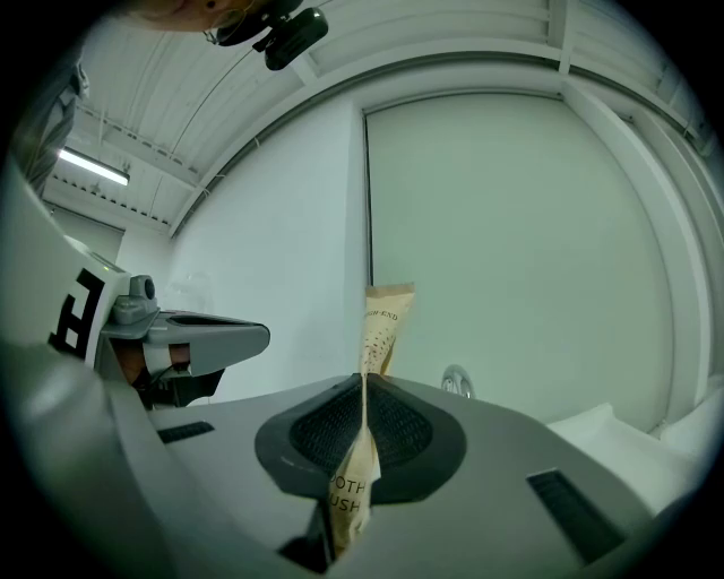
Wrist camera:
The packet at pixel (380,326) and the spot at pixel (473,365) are 48.1 centimeters apart.
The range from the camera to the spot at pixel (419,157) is 65.1 centimeters.
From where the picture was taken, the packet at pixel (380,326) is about 12.7 centimeters away.
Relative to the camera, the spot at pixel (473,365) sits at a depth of 43.2 centimeters.
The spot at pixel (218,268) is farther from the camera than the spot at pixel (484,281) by 35.4 centimeters.
